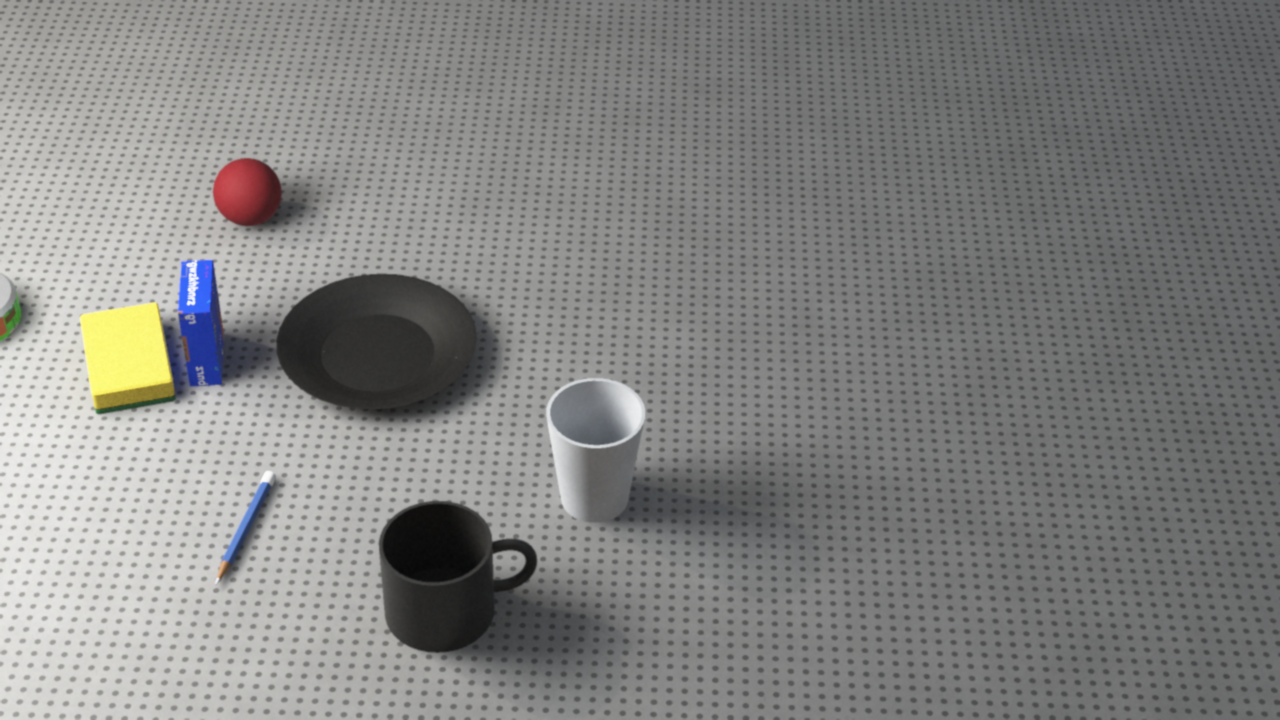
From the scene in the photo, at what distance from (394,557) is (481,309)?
35.6 cm

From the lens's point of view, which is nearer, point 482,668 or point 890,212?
point 482,668

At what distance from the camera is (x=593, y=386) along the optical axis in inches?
72.58

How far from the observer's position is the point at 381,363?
199.5 centimetres

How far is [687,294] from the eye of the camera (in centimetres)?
208.1

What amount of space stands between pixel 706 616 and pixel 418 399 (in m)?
0.342

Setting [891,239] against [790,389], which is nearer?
[790,389]

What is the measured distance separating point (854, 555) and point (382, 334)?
49.8cm

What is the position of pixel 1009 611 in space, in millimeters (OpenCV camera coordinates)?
(307, 209, 1802)

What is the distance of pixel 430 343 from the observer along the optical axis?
79.37 inches

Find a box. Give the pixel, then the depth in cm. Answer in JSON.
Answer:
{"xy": [201, 323], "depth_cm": 192.0}

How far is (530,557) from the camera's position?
5.772 feet

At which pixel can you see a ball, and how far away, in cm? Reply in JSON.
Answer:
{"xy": [247, 192], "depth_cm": 209.2}

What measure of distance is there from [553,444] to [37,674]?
45.5 centimetres

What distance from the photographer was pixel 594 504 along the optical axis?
184.3cm

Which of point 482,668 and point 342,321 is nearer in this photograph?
point 482,668

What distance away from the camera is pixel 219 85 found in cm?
230.6

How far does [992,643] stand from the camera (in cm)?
177.6

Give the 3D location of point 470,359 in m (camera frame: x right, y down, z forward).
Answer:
(-0.155, 0.000, 1.978)
